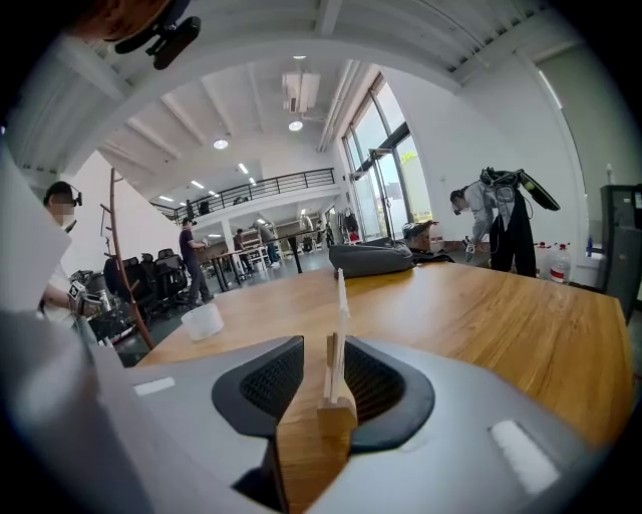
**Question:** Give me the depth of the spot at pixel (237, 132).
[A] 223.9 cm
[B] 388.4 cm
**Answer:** B

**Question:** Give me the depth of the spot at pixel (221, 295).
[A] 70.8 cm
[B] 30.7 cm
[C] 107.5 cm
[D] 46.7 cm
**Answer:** A

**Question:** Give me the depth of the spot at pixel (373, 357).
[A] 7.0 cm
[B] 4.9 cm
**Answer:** A

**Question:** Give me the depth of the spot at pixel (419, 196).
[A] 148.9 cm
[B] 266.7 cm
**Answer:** B

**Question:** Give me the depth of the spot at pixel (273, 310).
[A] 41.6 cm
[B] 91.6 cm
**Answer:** A

